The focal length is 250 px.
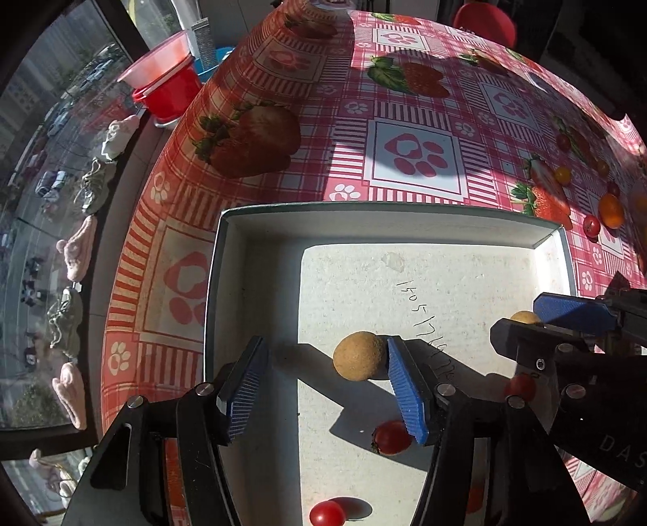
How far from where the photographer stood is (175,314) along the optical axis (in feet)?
0.414

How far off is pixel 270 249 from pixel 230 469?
133 millimetres

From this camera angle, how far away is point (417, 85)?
0.182m

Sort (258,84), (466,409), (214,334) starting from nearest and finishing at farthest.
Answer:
(466,409), (214,334), (258,84)

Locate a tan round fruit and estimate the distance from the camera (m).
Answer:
(359, 356), 0.108 m

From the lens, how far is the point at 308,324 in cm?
13.2

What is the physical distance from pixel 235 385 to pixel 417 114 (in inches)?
8.95

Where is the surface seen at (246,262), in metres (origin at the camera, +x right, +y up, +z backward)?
(-0.047, 0.008, -0.141)

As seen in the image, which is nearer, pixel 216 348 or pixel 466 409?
pixel 466 409

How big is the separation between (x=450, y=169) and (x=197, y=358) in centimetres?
21.4

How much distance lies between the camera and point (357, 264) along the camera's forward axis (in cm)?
13.8

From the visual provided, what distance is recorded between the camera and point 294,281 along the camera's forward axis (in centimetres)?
13.8

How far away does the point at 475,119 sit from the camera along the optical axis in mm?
168

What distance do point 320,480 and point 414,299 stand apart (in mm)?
121

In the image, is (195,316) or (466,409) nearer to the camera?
(466,409)

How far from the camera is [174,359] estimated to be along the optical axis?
122mm

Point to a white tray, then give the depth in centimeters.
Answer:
[259, 226], 12.8 centimeters

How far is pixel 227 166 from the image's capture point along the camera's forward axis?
0.151 metres

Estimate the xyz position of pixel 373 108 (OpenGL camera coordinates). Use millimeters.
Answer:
(39, 142, -174)
